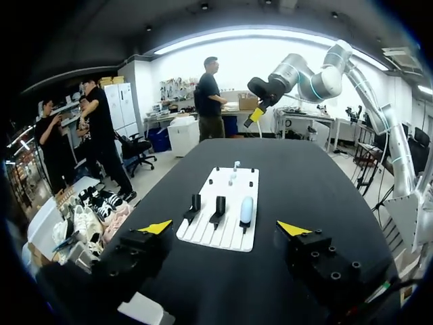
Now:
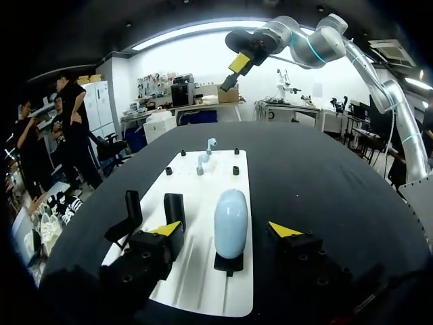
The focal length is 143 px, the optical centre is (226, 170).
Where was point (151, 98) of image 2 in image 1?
[174, 101]
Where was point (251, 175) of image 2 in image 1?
[260, 187]
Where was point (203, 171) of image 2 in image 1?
[232, 183]
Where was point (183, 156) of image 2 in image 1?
[217, 170]
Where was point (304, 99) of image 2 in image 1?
[320, 109]
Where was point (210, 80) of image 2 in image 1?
[230, 86]
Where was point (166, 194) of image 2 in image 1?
[217, 196]
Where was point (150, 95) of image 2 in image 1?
[173, 98]
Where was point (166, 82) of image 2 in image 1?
[189, 87]
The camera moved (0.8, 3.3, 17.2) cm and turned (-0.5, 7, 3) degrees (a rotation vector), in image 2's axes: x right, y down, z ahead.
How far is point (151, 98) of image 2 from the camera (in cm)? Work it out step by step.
Match in image 1: (174, 101)
Lens distortion: too large to triangulate
Depth by eye ≈ 275.5 cm
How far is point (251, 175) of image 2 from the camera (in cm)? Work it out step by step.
Match in image 1: (260, 187)
Lens distortion: small
Without the rotation = (260, 187) rotated by (0.5, -7, -3) degrees = (243, 184)
Disparity in y = 184 - 175 = 9 px, too small to triangulate
Depth by eye ≈ 24.4 cm
